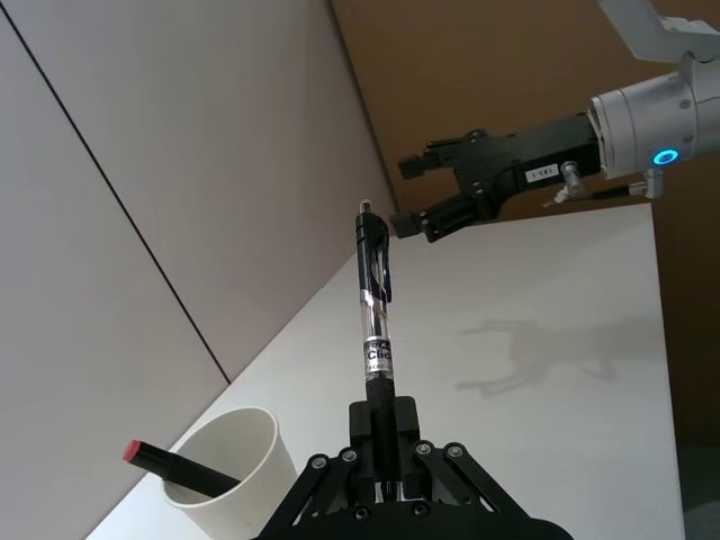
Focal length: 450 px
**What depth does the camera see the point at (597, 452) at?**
34.1 cm

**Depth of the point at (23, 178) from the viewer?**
41.0 cm

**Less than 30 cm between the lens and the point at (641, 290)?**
no

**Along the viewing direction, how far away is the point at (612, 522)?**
29.4 cm

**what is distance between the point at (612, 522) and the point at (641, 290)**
28.9 cm

